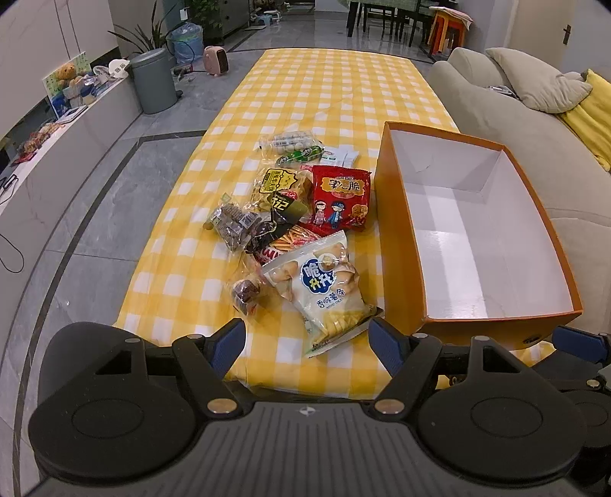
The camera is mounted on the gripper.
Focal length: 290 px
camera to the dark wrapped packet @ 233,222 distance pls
374 mm
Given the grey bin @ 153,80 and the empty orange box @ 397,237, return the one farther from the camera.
the grey bin
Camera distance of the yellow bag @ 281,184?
415 mm
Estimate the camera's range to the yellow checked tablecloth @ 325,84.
699 mm
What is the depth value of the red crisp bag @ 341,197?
400 mm
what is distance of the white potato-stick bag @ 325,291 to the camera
302 mm
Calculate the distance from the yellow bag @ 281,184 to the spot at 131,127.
1621 mm
